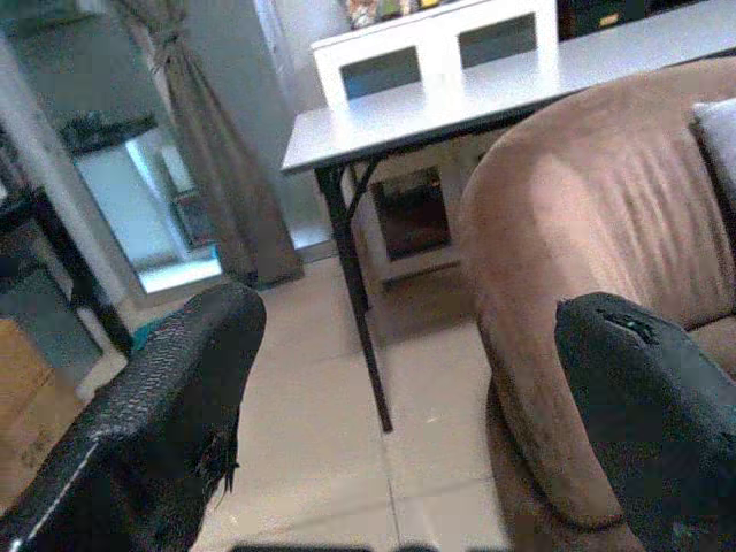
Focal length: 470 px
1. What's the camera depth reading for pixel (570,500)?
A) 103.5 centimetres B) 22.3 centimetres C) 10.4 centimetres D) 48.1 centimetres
D)
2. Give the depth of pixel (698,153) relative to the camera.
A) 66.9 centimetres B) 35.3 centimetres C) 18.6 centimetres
A)
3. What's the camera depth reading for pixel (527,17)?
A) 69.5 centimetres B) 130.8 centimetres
B)
